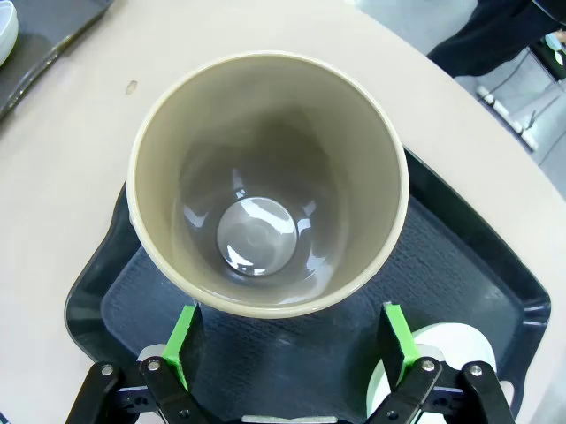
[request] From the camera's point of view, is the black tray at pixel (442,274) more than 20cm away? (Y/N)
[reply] Y.
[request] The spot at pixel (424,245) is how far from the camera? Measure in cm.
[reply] 26.7cm.
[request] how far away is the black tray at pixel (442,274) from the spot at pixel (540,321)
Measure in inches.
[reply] 5.7in.
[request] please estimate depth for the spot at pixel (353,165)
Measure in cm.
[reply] 12.5cm.
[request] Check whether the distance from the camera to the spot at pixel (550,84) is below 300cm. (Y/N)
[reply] Y.
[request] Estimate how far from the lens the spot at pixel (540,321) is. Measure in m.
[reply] 0.255m.
